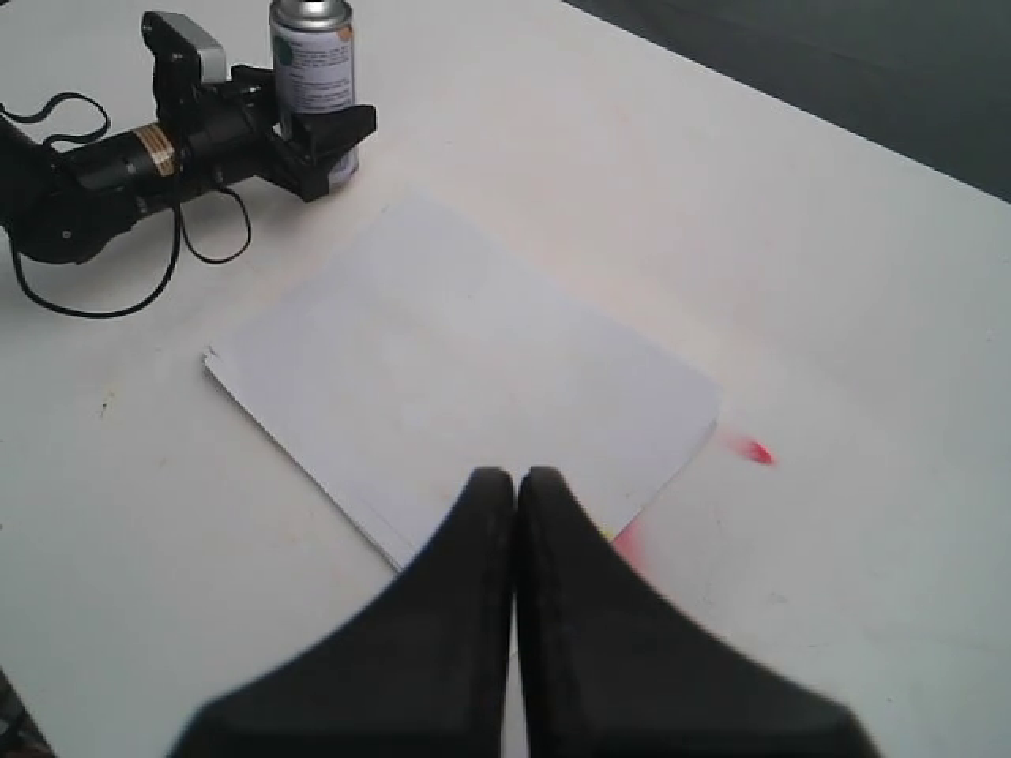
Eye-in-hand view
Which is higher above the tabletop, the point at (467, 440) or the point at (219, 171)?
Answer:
The point at (219, 171)
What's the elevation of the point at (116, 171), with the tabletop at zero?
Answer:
About 130 millimetres
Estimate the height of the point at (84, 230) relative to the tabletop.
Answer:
About 109 millimetres
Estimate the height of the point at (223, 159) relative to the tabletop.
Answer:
About 95 millimetres
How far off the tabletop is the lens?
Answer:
About 470 millimetres
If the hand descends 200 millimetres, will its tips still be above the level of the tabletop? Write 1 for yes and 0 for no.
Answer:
1
